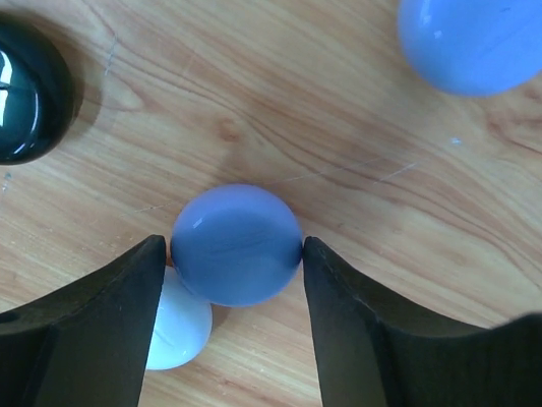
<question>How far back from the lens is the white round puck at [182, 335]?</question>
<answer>The white round puck at [182, 335] sits about 6.1 inches away.</answer>
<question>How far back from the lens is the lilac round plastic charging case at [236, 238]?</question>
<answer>The lilac round plastic charging case at [236, 238] sits about 5.1 inches away.</answer>
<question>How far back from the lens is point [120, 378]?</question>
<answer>Point [120, 378] sits about 3.9 inches away.</answer>
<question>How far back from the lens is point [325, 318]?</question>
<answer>Point [325, 318] sits about 4.2 inches away.</answer>
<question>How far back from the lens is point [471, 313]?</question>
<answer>Point [471, 313] sits about 7.2 inches away.</answer>
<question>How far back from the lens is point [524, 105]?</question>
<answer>Point [524, 105] sits about 5.6 inches away.</answer>
